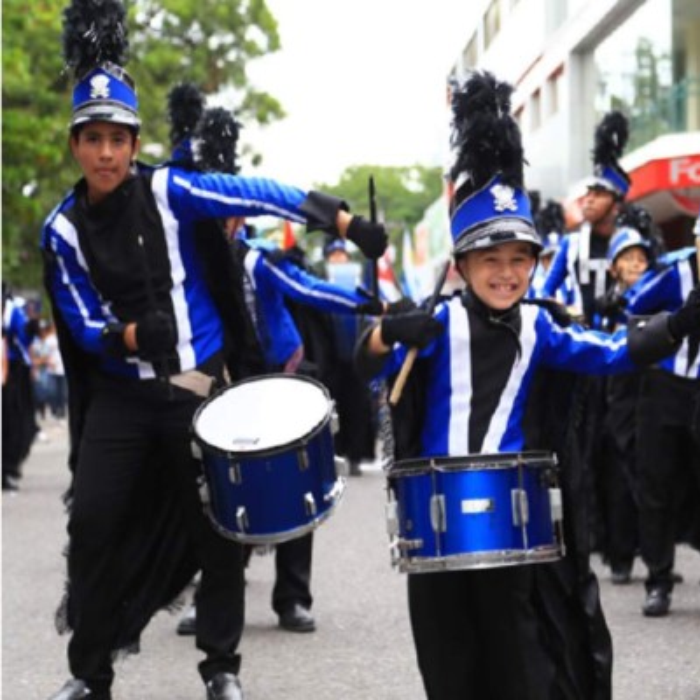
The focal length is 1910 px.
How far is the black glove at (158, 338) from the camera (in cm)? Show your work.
Edges: (156, 310), (156, 361)
Real span ≈ 16.9 cm
Apparent span = 361 - 310 = 51 px
Distance = focal length · real span / apparent span = 1910 · 16.9 / 51 = 632.9 cm
